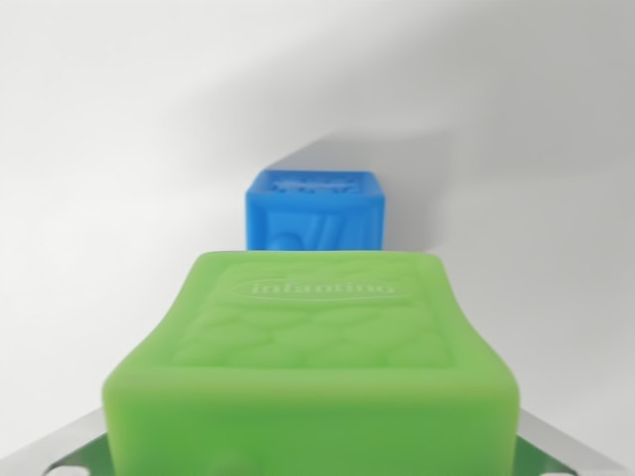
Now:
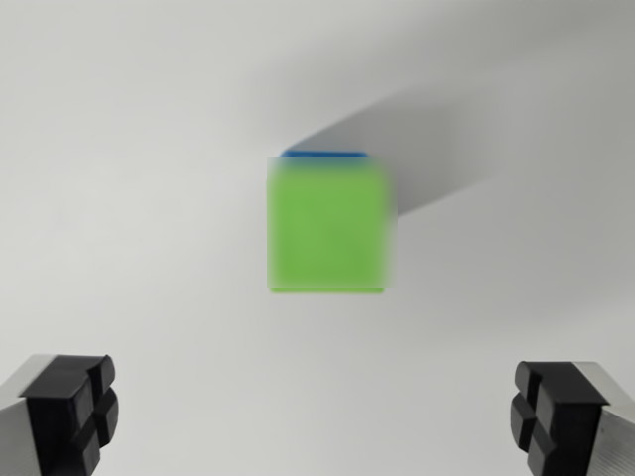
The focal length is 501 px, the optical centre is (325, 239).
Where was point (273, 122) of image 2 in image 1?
[246, 131]
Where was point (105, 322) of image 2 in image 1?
[31, 393]
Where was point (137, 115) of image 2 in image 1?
[59, 122]
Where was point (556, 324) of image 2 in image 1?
[619, 392]
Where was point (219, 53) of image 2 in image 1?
[170, 36]
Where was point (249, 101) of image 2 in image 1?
[213, 103]
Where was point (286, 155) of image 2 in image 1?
[264, 175]
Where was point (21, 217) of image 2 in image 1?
out of view
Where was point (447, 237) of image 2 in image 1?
[481, 282]
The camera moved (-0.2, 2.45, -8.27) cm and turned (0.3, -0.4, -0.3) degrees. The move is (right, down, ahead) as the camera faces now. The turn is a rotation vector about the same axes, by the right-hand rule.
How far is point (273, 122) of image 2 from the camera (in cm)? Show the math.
Same point in image 1: (246, 131)
Lens distortion: small
Corrected for the turn = (246, 131) rotated by (-0.3, 0.4, 0.3) degrees = (250, 133)
Disparity in x = 250 − 273 = -23 px
Pixels from centre = 250 − 325 = -75 px
Depth = (focal length × move right − pixels from centre × move ahead) / disparity = (501 × (-0.2) − (-75) × (-8.27)) / (-23) = (-100.2 − 620.25) / (-23) = -720.45 / (-23) = 31.3 cm
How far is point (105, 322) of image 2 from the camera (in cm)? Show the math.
Same point in image 1: (31, 393)
Lens distortion: small
Corrected for the turn = (31, 393) rotated by (-0.3, 0.4, 0.3) degrees = (34, 394)
Disparity in y = 394 − 322 = 72 px
Pixels from centre = 394 − 239 = 155 px
Depth = (focal length × move down − pixels from centre × move ahead) / disparity = (501 × 2.45 − 155 × (-8.27)) / 72 = (1227.45 − (-1281.85)) / 72 = 2509.3 / 72 = 34.9 cm
